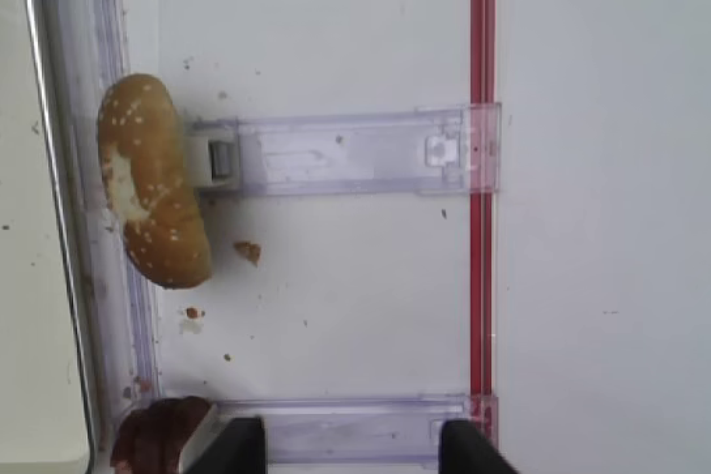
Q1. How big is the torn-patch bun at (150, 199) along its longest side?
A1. 3.1 inches

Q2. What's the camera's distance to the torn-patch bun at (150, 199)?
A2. 8.7 inches

